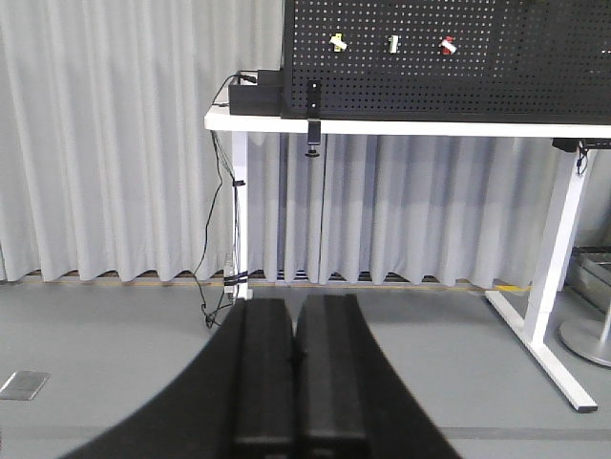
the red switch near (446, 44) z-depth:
107.6 centimetres
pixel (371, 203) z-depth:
198.6 centimetres
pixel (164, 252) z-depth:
199.3 centimetres
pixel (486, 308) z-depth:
197.3 centimetres
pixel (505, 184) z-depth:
193.1 centimetres
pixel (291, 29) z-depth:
105.7 centimetres
